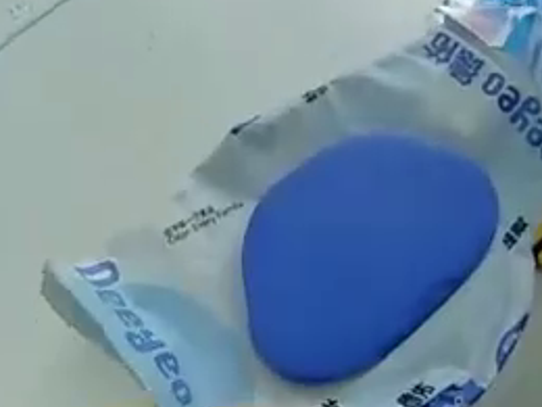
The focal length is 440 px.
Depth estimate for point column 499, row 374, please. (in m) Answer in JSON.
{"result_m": 0.140}
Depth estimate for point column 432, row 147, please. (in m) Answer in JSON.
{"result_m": 0.172}
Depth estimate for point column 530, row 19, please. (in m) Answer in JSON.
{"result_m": 0.166}
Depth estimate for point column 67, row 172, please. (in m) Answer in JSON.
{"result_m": 0.201}
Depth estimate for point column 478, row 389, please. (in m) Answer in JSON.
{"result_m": 0.135}
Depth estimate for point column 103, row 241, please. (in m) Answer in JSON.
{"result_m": 0.182}
